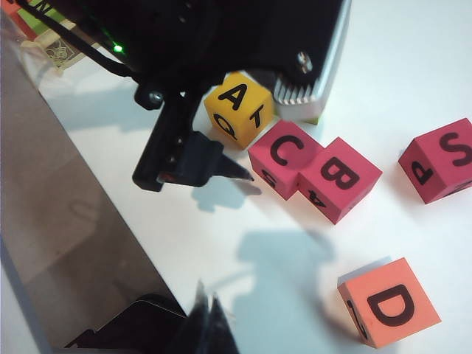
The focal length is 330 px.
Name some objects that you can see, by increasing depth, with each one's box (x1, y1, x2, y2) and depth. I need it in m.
- red letter block: [338, 258, 441, 348], 0.253 m
- red letter block: [399, 118, 472, 204], 0.287 m
- red letter block: [299, 137, 382, 224], 0.295 m
- red letter block: [249, 120, 323, 200], 0.310 m
- yellow letter block: [204, 72, 273, 149], 0.335 m

